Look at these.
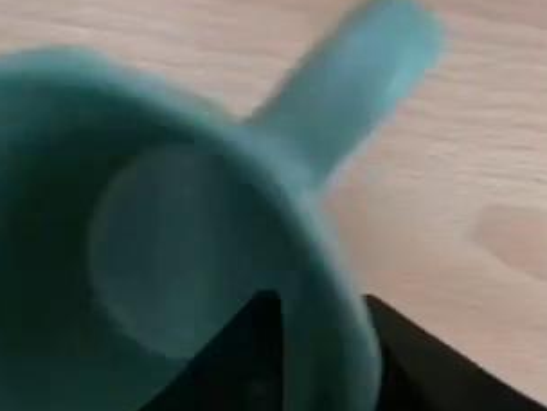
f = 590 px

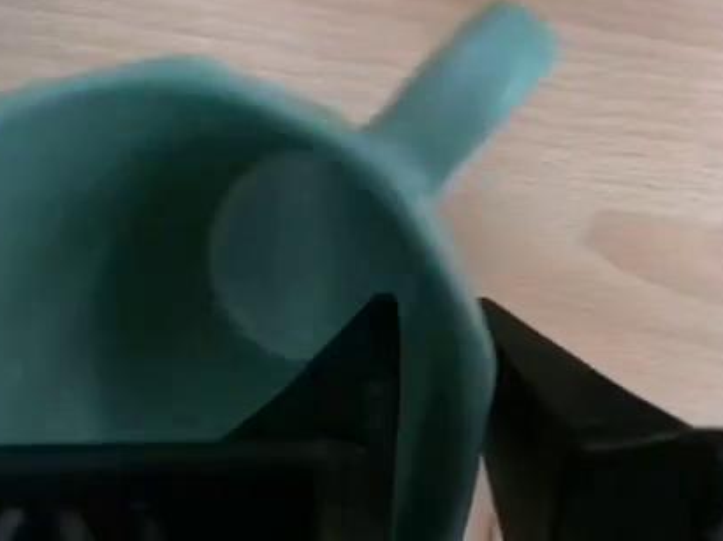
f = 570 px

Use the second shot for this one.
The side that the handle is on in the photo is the right.
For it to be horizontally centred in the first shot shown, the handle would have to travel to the left.
